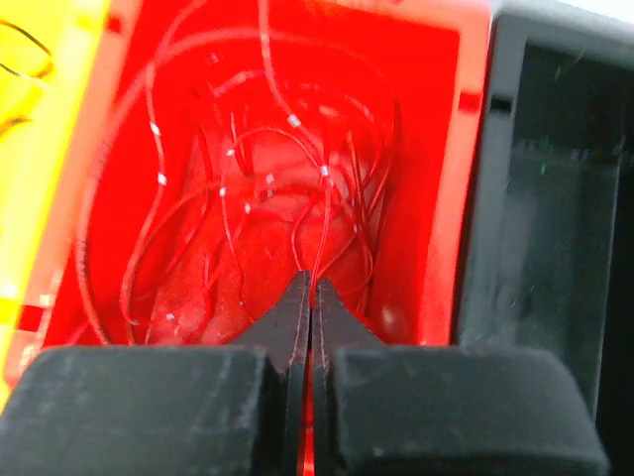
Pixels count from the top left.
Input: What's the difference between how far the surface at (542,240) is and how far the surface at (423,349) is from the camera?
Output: 16 cm
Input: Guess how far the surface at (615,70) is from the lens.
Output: 13 cm
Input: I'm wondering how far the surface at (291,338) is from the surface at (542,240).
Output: 16 cm
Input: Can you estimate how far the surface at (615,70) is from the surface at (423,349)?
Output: 15 cm
